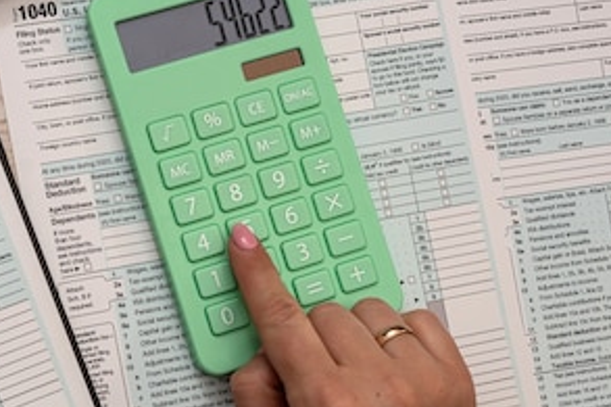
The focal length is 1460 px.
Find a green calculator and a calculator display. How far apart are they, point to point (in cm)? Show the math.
Green calculator: pixel (238, 142), depth: about 61.6 cm
Calculator display: pixel (203, 26), depth: about 61.9 cm
Difference across the image: about 5.2 cm
Depth difference = 61.9 - 61.6 = 0.3 cm
Distance = sqrt(difference across the image^2 + depth difference^2) = sqrt(5.2^2 + 0.3^2) = 5.2 cm
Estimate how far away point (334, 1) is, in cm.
63.7
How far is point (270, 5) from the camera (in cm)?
62.3
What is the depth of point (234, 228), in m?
0.608
